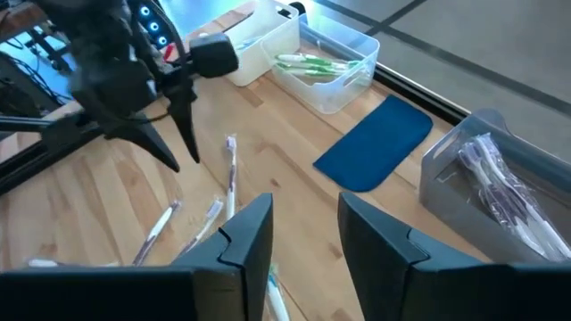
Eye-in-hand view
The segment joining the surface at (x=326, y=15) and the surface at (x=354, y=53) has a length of 190.5 cm.
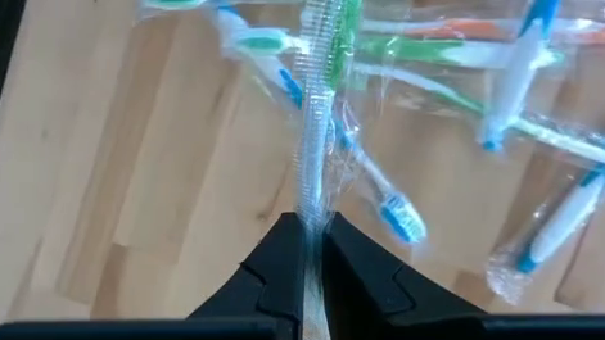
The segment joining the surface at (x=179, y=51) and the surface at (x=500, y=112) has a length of 18.2 cm.
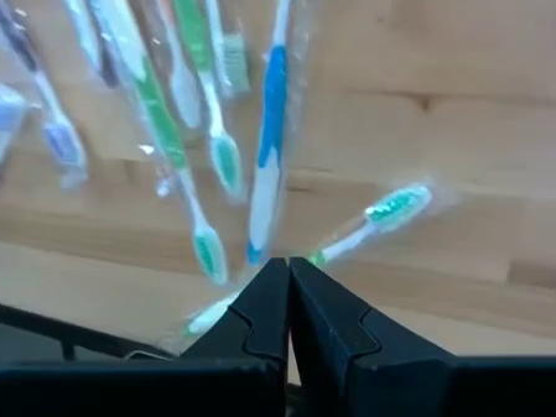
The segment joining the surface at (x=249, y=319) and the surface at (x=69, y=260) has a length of 27.3 cm.
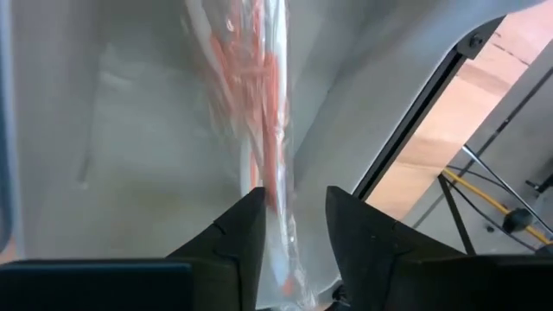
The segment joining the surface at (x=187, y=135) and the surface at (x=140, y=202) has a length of 5.8 cm.
